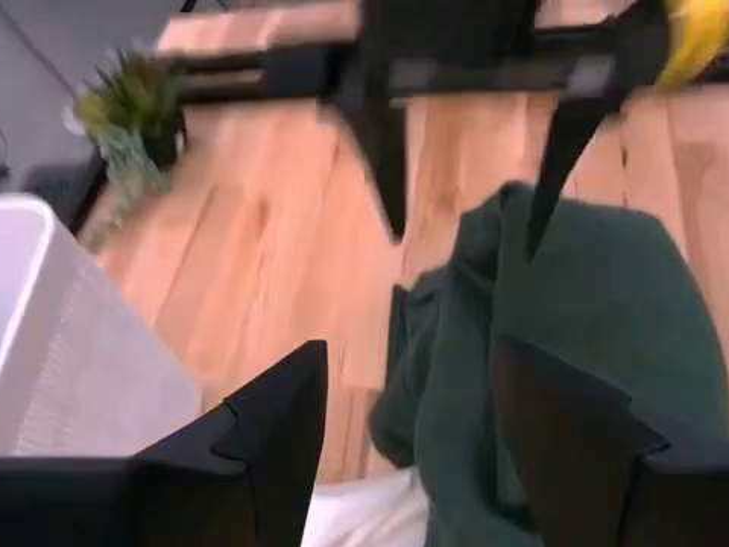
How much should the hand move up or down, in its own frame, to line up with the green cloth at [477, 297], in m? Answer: Move 0.062 m down.
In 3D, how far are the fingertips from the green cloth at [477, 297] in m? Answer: 0.211 m from the fingertips.
